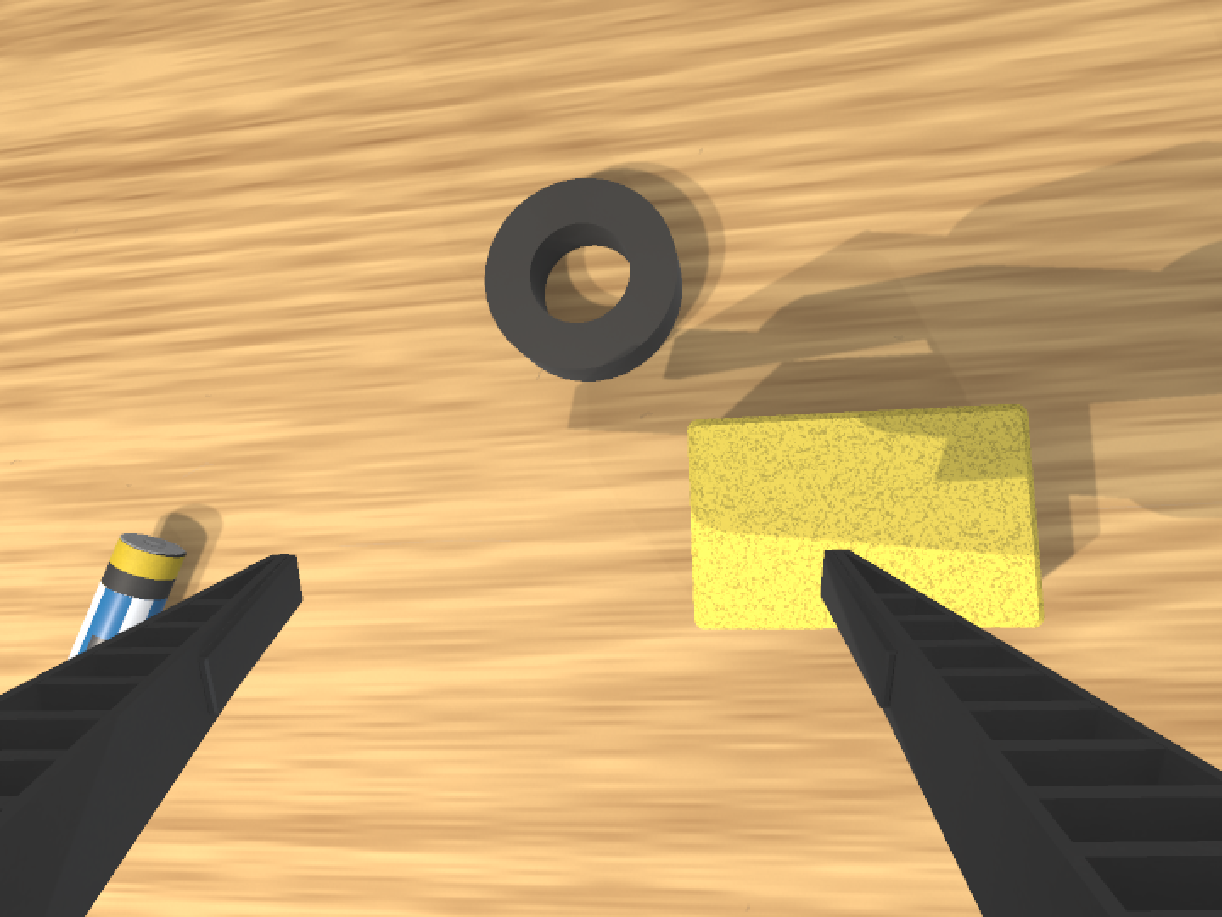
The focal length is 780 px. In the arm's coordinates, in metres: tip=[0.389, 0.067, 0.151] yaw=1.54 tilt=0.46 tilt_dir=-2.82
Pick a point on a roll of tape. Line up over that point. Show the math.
Roll of tape: pixel (562, 233)
Going straight down, the gripper lands at: (625, 563)
Offset right in the picture ≈ -0.016 m
Offset up in the picture ≈ 0.106 m
Picture right, in the arm's axes = (cos(yaw), sin(yaw)) = (cos(1.54), sin(1.54)) = (0.031, 1.000)
Picture up, in the arm's axes = (-sin(yaw), cos(yaw)) = (-1.000, 0.031)
Move = offset right × picture right + offset up × picture up = -0.016 × (0.031, 1.000) + 0.106 × (-1.000, 0.031) = (-0.106, -0.013) m
Goal = tip + move = (0.389, 0.067) + (-0.106, -0.013) = (0.283, 0.054) m
Length of the move = √((-0.106)² + (-0.013)²) = 0.107 m
Already lined up (within 0.02 m)? 0.107 ≥ 0.02, so no
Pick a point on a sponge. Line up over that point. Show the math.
Sponge: pixel (871, 501)
Going straight down, the gripper lands at: (625, 563)
Offset right in the picture ≈ 0.072 m
Offset up in the picture ≈ 0.016 m
Picture right, in the arm's axes = (cos(yaw), sin(yaw)) = (cos(1.54), sin(1.54)) = (0.031, 1.000)
Picture up, in the arm's axes = (-sin(yaw), cos(yaw)) = (-1.000, 0.031)
Move = offset right × picture right + offset up × picture up = 0.072 × (0.031, 1.000) + 0.016 × (-1.000, 0.031) = (-0.014, 0.072) m
Goal = tip + move = (0.389, 0.067) + (-0.014, 0.072) = (0.375, 0.139) m
Length of the move = √((-0.014)² + 0.072²) = 0.073 m
Already lined up (within 0.02 m)? 0.073 ≥ 0.02, so no
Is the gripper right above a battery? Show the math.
Battery: pixel (129, 588)
Going straight down, the gripper lands at: (625, 563)
Offset right in the picture ≈ -0.162 m
Offset up in the picture ≈ -0.007 m
Picture right, in the arm's axes = (cos(yaw), sin(yaw)) = (cos(1.54), sin(1.54)) = (0.031, 1.000)
Picture up, in the arm's axes = (-sin(yaw), cos(yaw)) = (-1.000, 0.031)
Move = offset right × picture right + offset up × picture up = -0.162 × (0.031, 1.000) + (-0.007) × (-1.000, 0.031) = (0.002, -0.162) m
Goal = tip + move = (0.389, 0.067) + (0.002, -0.162) = (0.391, -0.095) m
Length of the move = √(0.002² + (-0.162)²) = 0.162 m
Lined up (within 0.02 m)? 0.162 ≥ 0.02, so no
